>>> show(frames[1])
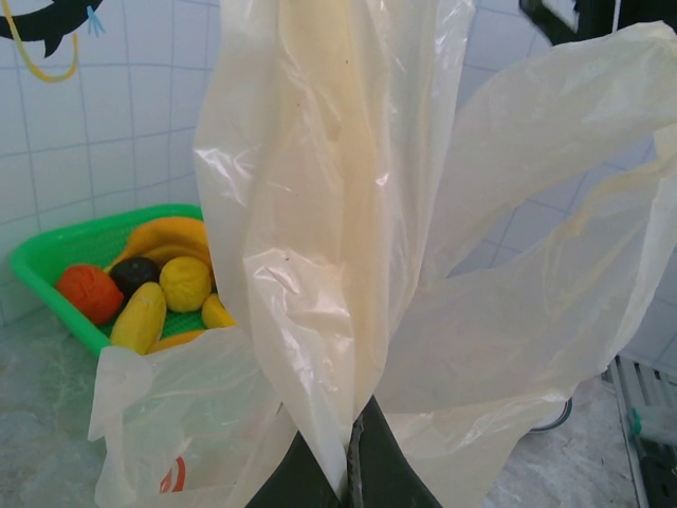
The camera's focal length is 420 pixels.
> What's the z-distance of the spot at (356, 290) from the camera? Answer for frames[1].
6.3 cm
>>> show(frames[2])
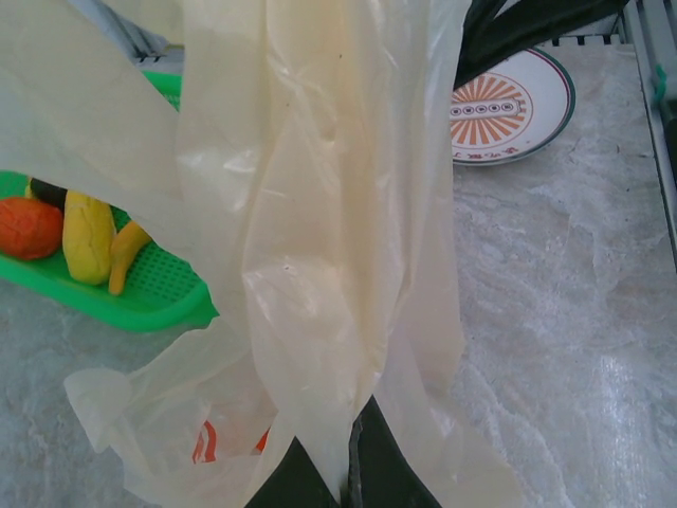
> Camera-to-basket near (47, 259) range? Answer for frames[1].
49.1 cm
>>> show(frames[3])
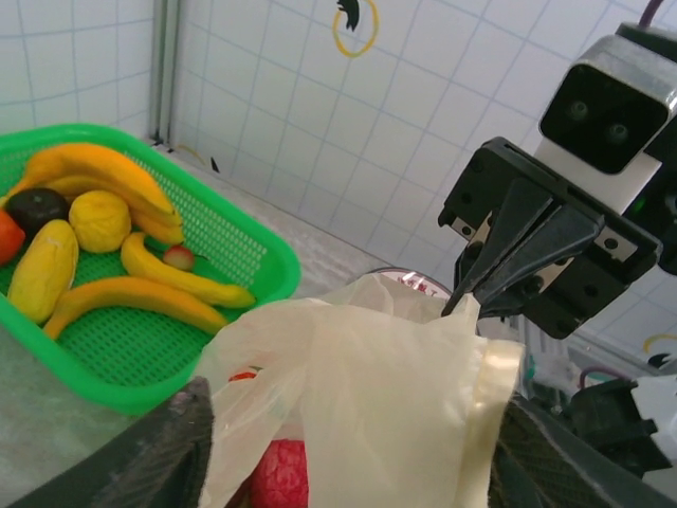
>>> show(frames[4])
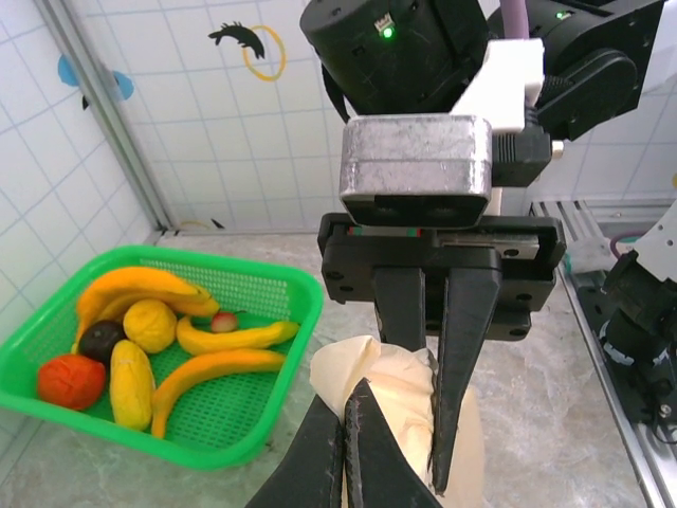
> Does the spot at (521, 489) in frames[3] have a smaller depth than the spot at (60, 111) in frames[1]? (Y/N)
Y
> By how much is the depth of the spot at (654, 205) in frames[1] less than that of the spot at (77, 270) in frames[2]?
30.3 cm
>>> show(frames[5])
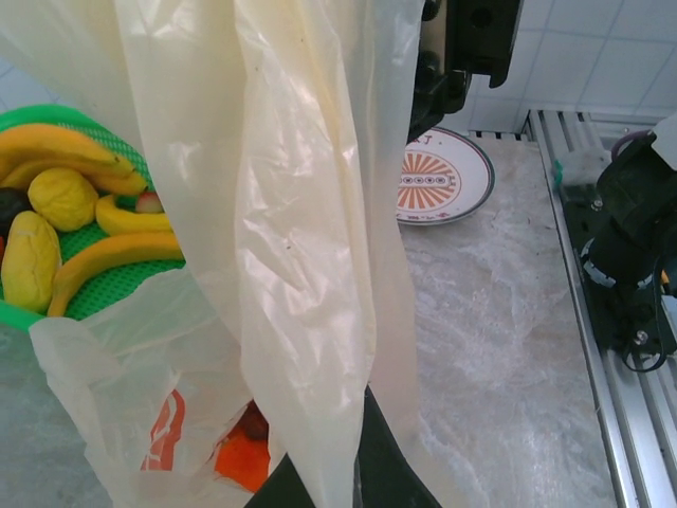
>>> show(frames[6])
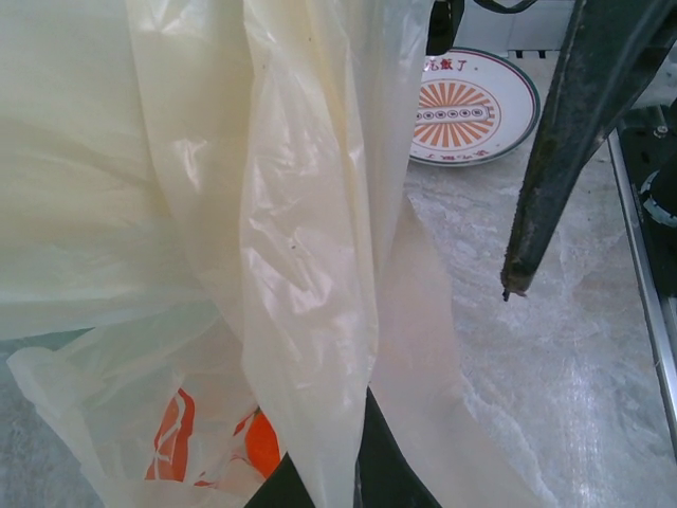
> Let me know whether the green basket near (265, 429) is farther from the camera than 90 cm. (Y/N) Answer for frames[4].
N
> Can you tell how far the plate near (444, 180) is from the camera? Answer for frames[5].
54.5 cm
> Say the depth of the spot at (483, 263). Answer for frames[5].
46.6 cm
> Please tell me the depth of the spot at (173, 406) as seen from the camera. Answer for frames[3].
7.8 cm
